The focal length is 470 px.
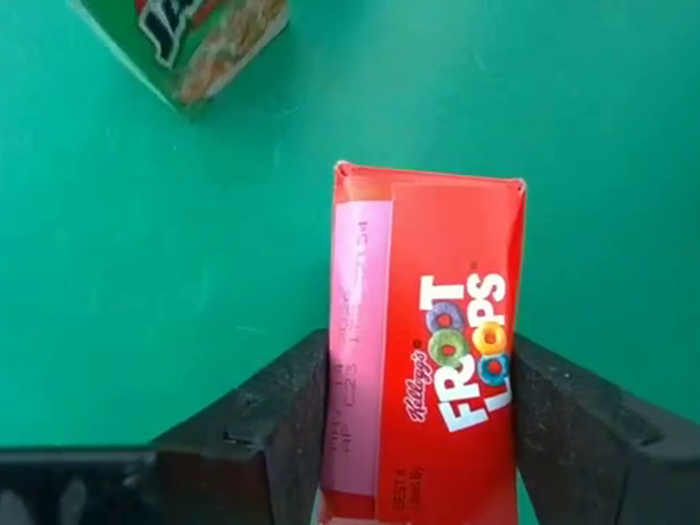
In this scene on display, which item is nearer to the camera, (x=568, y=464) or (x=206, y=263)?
(x=568, y=464)

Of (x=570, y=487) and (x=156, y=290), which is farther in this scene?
(x=156, y=290)

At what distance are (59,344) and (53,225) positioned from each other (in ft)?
0.179

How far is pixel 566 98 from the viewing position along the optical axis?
0.243 m

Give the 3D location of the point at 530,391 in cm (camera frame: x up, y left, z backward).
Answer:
(-2.3, -3.3, -8.4)

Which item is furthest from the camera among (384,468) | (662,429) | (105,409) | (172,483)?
(105,409)

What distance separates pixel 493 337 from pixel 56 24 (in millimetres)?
252

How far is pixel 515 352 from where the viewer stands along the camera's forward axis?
3.59 inches

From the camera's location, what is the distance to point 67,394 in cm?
21.5

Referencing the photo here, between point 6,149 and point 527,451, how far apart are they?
0.250 m

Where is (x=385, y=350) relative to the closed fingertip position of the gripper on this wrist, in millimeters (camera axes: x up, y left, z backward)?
(4, 8, 20)

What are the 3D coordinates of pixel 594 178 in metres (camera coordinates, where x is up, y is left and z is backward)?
(0.044, -0.128, -0.241)

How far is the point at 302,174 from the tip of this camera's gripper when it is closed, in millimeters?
142

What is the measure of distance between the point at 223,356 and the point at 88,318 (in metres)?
0.063

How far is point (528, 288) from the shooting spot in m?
0.234

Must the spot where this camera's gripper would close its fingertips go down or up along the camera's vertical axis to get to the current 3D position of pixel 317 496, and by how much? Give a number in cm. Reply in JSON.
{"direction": "down", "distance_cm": 2.4}

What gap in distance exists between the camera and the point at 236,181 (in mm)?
228

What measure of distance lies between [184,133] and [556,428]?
0.687ft

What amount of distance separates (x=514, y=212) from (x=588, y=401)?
40 mm

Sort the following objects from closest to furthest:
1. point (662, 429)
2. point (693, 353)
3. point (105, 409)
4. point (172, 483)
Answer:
point (172, 483), point (662, 429), point (105, 409), point (693, 353)

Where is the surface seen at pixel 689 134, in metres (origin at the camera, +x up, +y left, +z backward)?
(0.069, -0.184, -0.246)

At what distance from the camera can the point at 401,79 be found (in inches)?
9.35

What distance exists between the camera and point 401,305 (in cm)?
8.9

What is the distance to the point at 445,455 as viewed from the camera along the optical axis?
3.39 inches

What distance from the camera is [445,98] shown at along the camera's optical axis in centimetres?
23.8

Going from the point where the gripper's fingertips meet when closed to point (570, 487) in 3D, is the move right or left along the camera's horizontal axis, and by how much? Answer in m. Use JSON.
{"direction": "right", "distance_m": 0.019}
